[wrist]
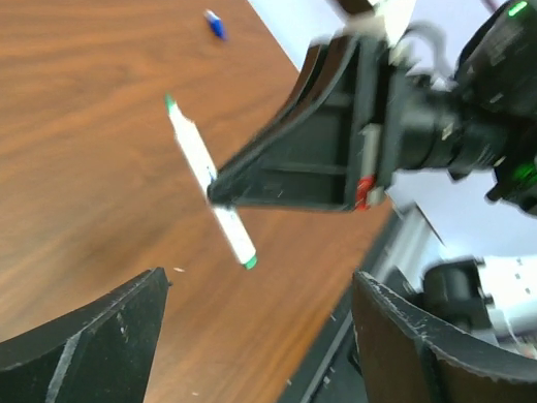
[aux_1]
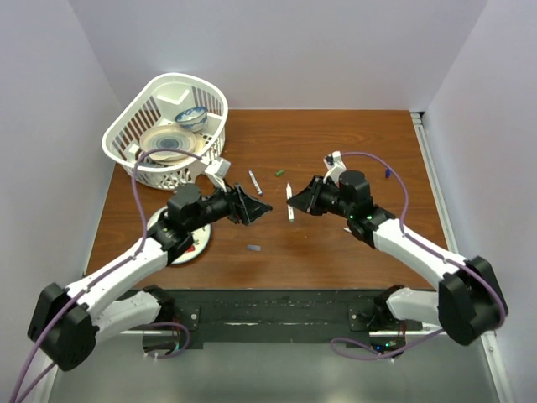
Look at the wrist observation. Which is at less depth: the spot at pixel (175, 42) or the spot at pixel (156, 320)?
spot at pixel (156, 320)
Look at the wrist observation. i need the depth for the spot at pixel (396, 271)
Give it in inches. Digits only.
24.8
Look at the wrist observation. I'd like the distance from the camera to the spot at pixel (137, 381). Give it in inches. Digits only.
4.6
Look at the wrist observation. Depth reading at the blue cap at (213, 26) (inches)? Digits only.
23.2
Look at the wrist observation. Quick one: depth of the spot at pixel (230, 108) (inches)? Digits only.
21.4
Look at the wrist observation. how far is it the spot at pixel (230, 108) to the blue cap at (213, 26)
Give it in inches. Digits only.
5.5
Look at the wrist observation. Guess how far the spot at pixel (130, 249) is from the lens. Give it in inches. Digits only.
14.3
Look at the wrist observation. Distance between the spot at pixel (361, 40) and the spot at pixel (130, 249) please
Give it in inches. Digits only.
10.3
